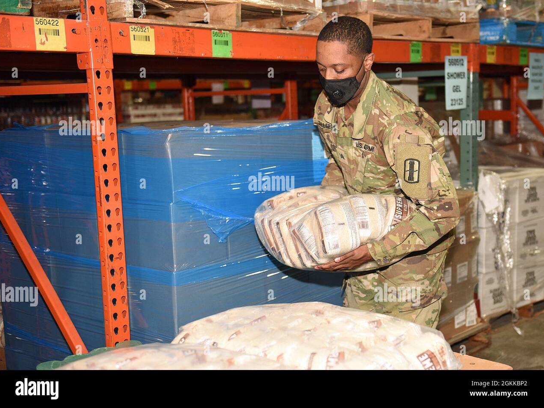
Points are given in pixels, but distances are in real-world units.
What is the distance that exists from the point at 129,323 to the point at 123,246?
0.39 meters

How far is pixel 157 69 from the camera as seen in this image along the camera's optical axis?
3.80 meters

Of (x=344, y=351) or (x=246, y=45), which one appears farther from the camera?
(x=246, y=45)

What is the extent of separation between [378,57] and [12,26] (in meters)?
2.08

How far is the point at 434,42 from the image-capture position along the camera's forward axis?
3.82 m

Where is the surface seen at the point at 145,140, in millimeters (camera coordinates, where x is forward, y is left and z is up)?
(2511, 558, 280)

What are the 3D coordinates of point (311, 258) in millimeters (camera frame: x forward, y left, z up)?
(2360, -165, -226)

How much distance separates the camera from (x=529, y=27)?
183 inches

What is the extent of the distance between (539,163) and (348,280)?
3.19 meters

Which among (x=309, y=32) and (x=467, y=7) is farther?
(x=467, y=7)

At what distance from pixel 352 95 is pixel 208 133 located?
0.66 meters

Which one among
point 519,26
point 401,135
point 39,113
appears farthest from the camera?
point 39,113

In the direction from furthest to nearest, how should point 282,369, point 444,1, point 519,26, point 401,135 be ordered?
point 519,26 → point 444,1 → point 401,135 → point 282,369

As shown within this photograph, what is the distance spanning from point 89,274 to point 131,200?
0.48 meters

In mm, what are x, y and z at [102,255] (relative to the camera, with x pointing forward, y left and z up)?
(2359, 703, -212)

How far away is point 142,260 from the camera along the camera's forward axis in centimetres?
261

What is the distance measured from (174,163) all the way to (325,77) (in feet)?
2.45

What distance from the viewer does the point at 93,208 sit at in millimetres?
2729

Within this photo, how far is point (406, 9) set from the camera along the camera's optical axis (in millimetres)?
3522

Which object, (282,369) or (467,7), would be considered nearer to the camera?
(282,369)

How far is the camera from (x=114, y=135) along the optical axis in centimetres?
233

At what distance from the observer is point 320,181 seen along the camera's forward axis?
311 cm

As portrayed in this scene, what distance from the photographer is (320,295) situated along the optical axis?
10.4 feet
